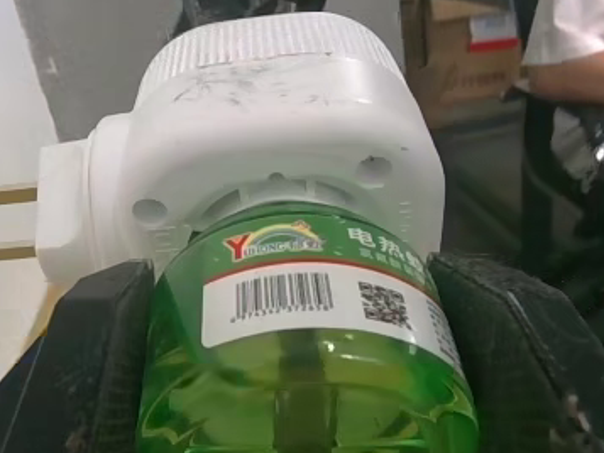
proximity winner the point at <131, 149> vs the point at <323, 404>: The point at <323, 404>.
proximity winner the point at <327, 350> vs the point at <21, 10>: The point at <327, 350>.
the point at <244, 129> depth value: 99 mm.
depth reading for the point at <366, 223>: 89 mm.
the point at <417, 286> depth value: 84 mm.
